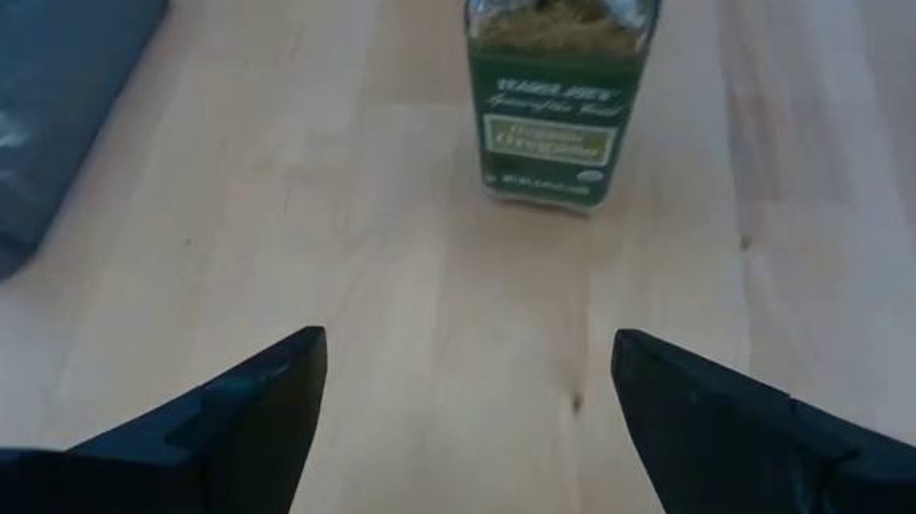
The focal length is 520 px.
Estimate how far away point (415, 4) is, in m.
0.235
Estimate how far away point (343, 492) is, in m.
0.157
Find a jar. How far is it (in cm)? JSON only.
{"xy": [561, 23], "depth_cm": 11.6}
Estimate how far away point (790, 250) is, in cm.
16.3
